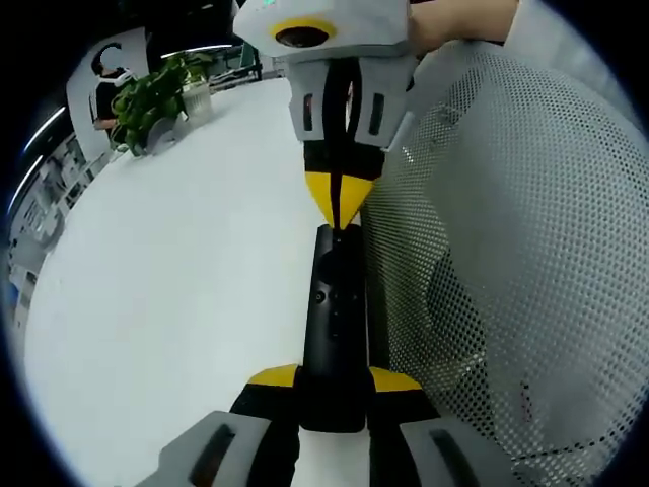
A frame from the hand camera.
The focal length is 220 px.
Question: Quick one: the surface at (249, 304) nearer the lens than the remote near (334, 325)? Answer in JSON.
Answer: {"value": false}

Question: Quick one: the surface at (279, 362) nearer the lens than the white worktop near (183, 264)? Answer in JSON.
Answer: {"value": true}

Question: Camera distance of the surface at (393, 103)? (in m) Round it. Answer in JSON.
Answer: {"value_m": 0.09}

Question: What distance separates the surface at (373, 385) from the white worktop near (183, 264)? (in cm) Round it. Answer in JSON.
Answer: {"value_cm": 19}

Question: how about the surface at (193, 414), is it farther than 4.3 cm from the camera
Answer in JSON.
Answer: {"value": true}

